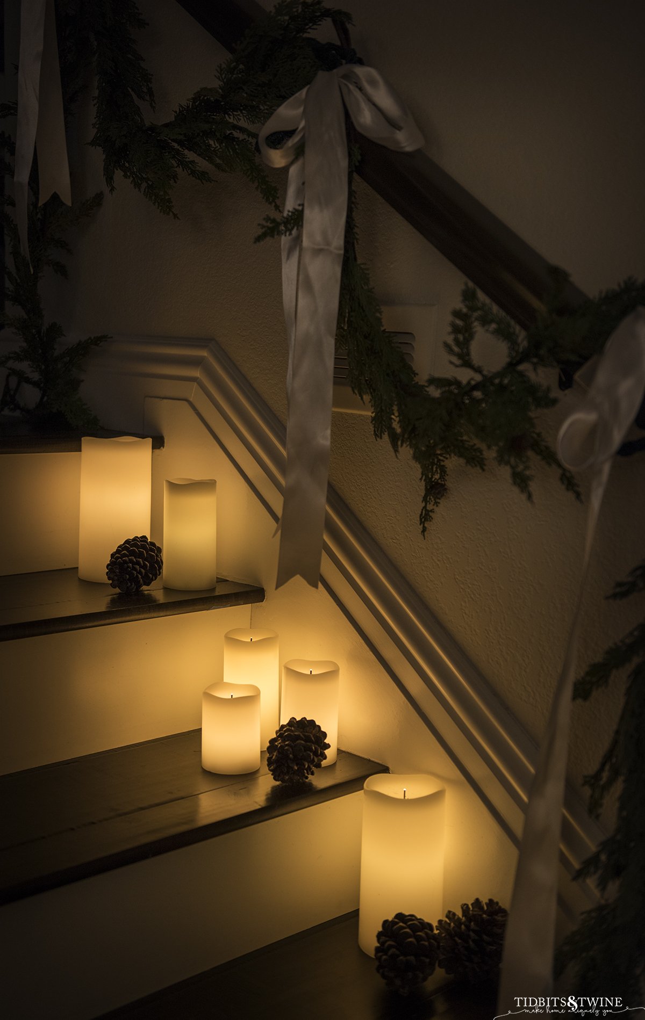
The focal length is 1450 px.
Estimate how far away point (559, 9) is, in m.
1.553
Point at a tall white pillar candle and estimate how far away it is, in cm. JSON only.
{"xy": [401, 853], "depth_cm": 161.6}
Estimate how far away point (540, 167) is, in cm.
158.1
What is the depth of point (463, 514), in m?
1.681
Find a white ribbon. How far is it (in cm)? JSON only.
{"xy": [320, 281], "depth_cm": 164.1}
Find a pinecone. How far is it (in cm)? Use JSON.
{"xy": [473, 940], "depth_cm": 157.2}
